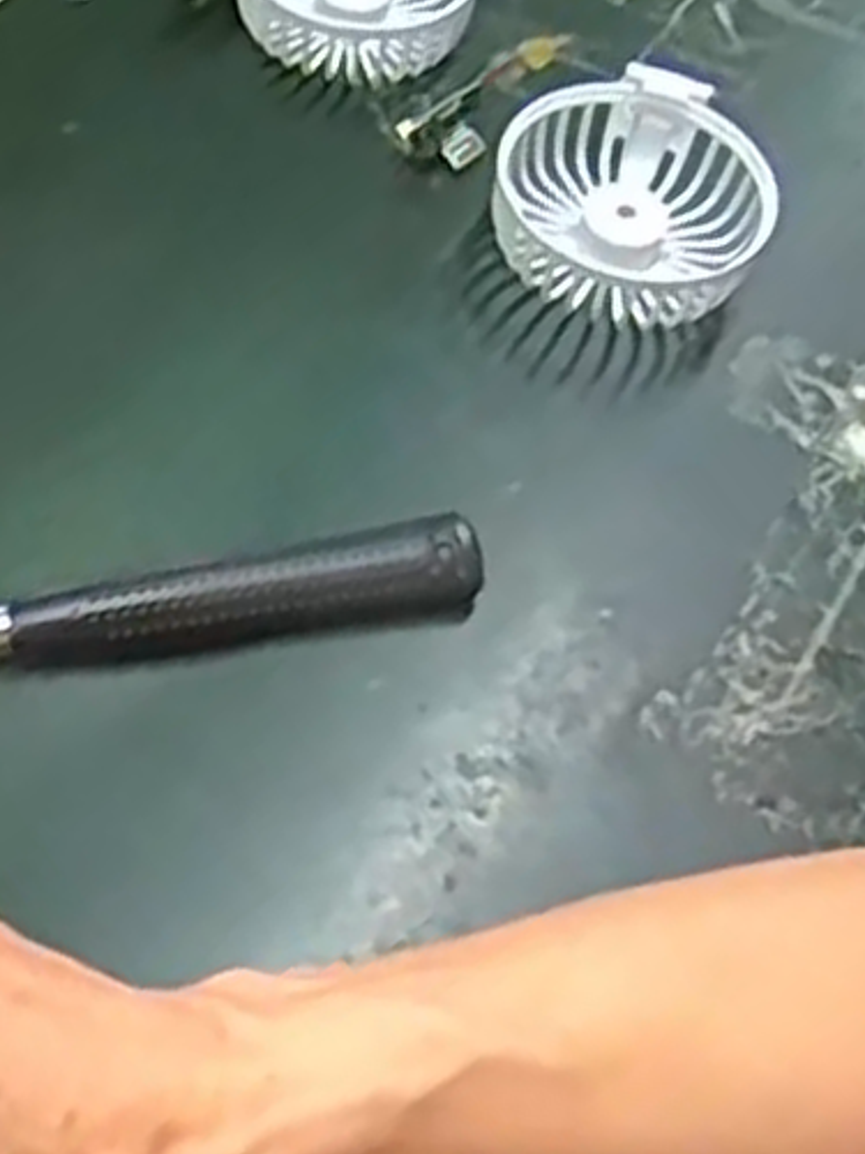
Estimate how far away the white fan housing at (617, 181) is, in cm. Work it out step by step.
Edges: (490, 195), (778, 195)
Real span ≈ 9.6 cm
Span in pixels = 778 - 490 = 288 px
Focal length ≈ 1650 px
Depth = focal length * real span / span in pixels = 1650 * 9.6 / 288 = 55.0 cm
